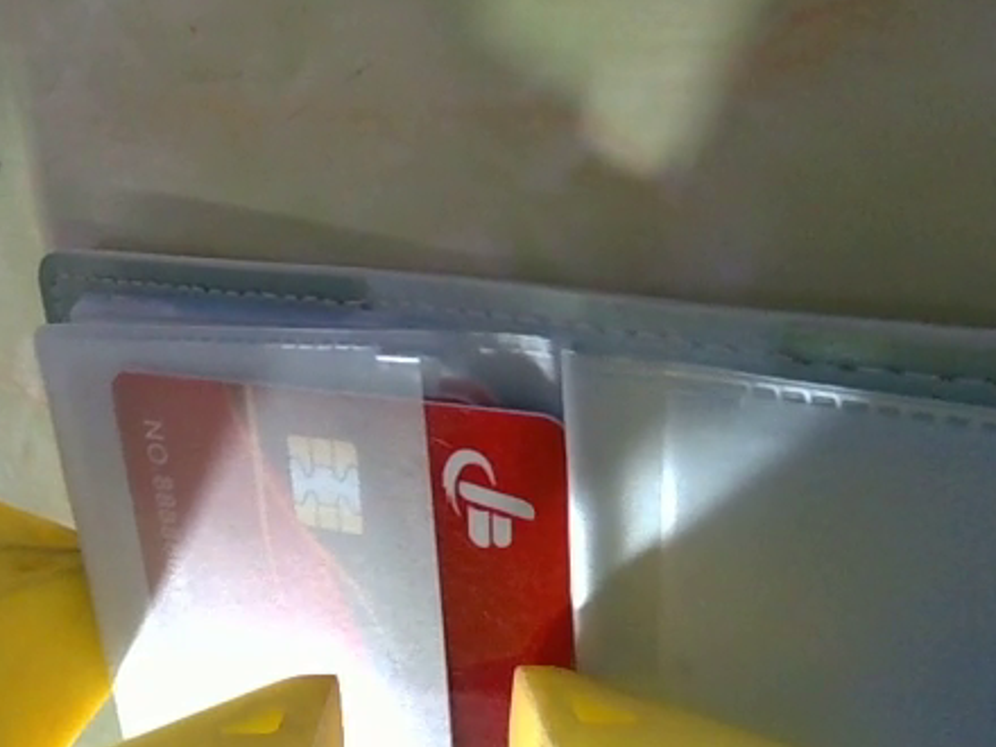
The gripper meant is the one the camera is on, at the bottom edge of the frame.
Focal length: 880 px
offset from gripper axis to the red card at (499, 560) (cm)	right by 0.7, up by 1.9
